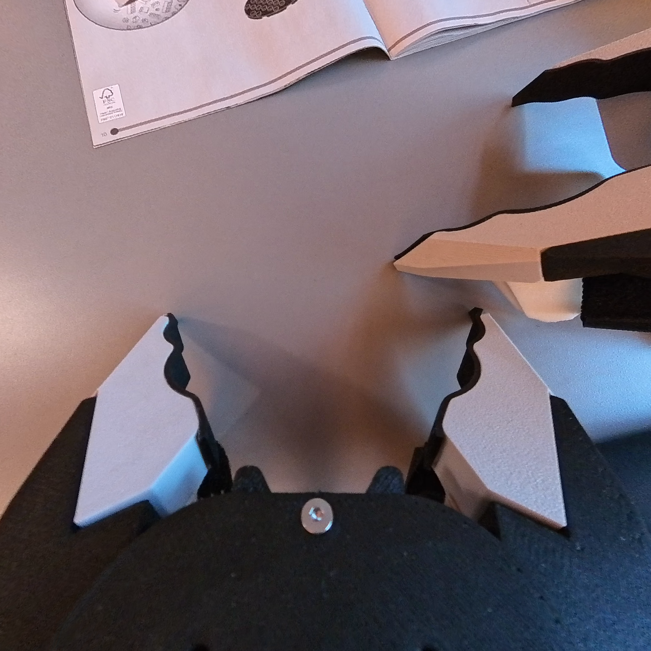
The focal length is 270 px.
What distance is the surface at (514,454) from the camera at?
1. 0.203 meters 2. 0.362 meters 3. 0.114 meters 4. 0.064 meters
4.
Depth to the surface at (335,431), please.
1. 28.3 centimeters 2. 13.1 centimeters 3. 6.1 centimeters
2.
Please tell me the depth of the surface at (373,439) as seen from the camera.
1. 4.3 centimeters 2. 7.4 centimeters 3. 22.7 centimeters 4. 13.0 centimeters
4.
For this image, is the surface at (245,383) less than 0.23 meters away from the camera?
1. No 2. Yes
2.
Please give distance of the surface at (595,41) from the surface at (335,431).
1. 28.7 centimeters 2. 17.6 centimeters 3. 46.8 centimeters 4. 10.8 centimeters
1.
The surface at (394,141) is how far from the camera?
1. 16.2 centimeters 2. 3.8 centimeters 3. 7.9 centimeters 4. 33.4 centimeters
1.
